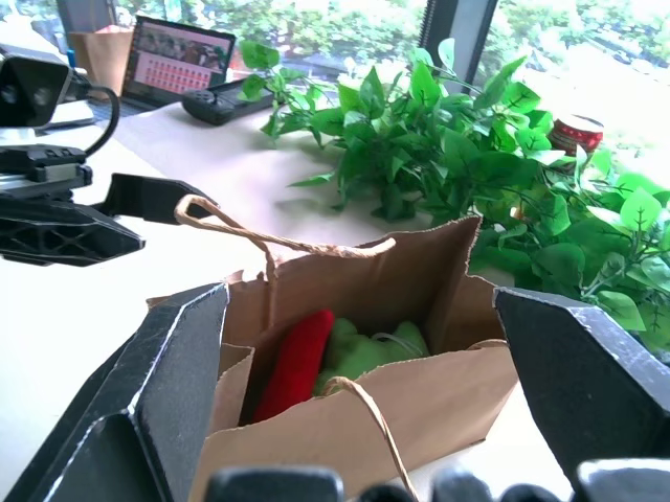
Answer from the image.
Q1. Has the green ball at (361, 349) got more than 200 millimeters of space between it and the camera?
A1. Yep

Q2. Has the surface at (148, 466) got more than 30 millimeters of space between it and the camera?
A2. Yep

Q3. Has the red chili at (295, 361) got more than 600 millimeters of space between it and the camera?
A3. Nope

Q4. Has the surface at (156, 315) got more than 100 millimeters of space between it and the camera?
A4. Nope

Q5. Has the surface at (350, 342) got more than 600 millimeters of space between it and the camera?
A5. Nope

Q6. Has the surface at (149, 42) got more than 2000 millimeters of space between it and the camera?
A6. Nope

